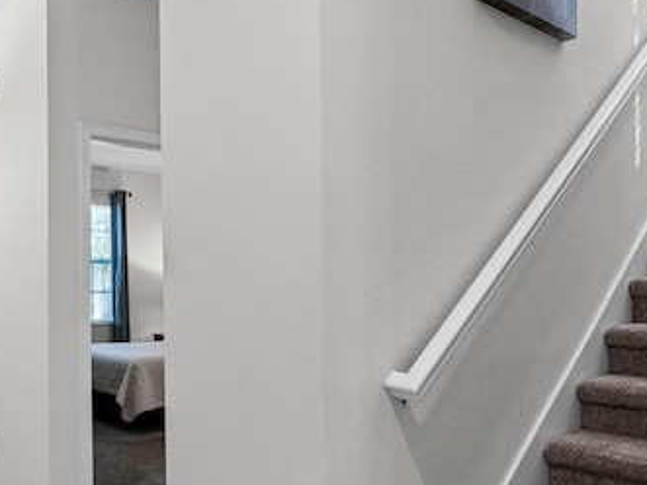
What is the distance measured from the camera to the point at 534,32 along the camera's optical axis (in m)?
2.22

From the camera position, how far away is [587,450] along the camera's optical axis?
205cm

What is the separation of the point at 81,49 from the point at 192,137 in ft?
4.61

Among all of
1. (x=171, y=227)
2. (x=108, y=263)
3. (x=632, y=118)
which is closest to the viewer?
(x=171, y=227)

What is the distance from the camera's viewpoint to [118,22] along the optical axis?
309 cm

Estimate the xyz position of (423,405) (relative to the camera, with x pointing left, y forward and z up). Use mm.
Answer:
(-253, 1722, -431)

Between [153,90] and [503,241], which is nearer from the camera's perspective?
[503,241]

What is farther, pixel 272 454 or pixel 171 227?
pixel 171 227

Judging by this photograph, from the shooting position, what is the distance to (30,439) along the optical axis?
110 inches

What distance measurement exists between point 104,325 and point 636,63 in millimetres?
6277

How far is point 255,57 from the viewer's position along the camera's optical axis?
1699 millimetres

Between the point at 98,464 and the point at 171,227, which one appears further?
the point at 98,464

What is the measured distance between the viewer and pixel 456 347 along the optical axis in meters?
1.64

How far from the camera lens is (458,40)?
1.91 metres

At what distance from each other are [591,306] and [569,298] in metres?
0.18

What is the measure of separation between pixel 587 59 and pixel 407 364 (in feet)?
4.78

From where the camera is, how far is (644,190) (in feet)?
9.32

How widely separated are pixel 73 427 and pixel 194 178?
1548 mm

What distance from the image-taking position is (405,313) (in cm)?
169

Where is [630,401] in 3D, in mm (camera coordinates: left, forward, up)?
(-963, 2205, -516)

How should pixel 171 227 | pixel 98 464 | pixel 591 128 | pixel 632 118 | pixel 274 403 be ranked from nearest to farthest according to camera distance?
pixel 274 403 → pixel 171 227 → pixel 591 128 → pixel 632 118 → pixel 98 464

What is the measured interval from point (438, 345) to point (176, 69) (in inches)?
43.8

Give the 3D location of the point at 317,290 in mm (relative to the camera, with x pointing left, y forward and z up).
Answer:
(19, 1513, -114)
